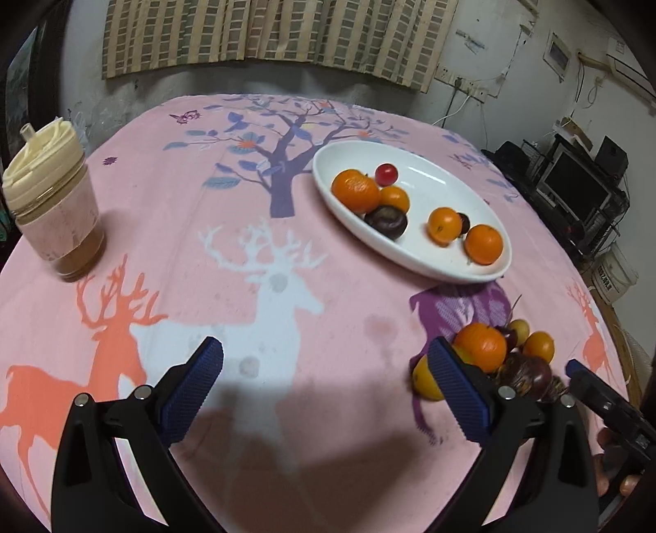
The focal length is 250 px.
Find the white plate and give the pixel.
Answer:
(414, 246)

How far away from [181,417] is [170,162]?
309mm

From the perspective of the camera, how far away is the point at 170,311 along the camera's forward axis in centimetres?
14.7

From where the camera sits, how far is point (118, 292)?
0.464 feet

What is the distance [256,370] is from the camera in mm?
140

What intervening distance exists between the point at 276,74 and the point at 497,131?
3.940 feet

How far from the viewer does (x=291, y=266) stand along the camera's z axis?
0.196 metres

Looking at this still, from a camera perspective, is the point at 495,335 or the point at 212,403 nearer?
the point at 212,403

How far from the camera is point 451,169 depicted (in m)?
0.440

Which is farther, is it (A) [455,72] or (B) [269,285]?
(A) [455,72]

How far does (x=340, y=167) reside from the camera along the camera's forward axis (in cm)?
29.7

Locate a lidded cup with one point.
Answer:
(53, 197)

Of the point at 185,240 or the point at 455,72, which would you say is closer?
the point at 185,240

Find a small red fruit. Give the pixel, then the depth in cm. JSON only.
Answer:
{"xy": [386, 173], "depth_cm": 28.6}

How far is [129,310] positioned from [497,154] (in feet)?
4.914

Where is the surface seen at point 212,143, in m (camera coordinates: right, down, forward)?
(-0.164, -0.185, 0.310)

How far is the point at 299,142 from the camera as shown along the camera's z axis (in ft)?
1.165

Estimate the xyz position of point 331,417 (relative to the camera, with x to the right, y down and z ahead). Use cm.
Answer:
(0.4, 8.6, 13.0)

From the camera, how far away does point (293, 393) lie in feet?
0.444

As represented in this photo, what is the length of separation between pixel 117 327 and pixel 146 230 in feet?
0.320
